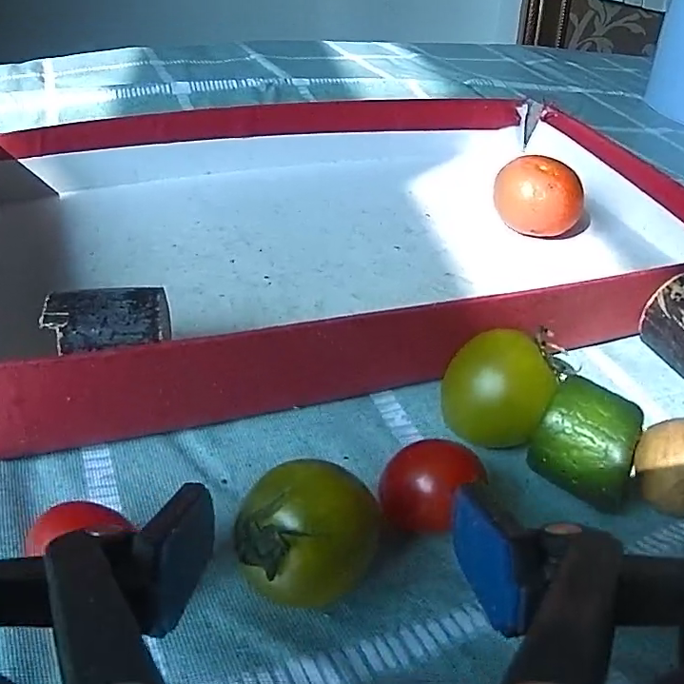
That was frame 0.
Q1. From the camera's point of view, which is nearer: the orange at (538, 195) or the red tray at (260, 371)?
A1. the red tray

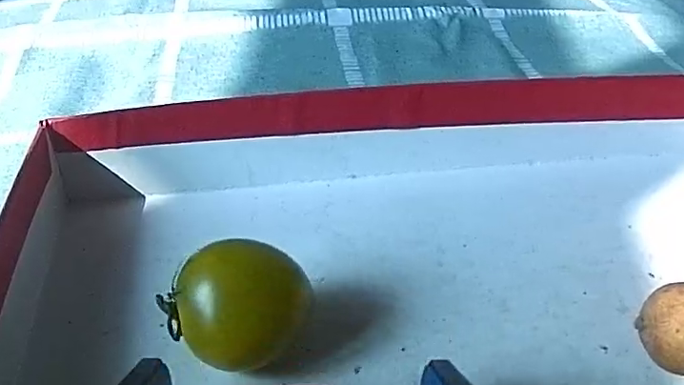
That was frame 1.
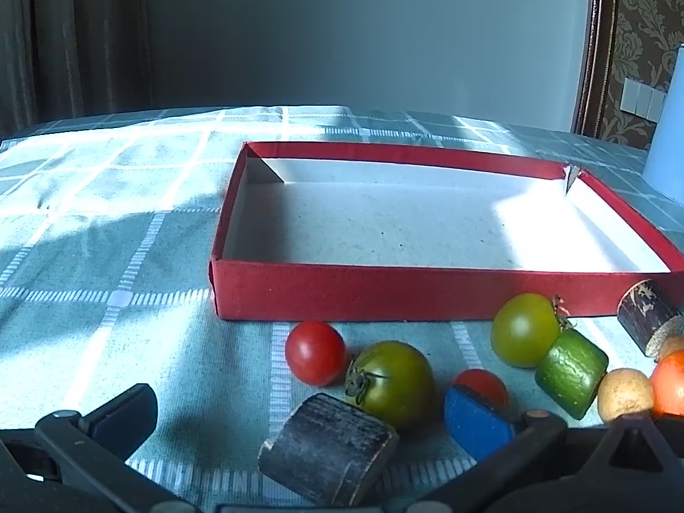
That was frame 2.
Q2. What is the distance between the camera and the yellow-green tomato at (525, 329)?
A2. around 17.7 cm

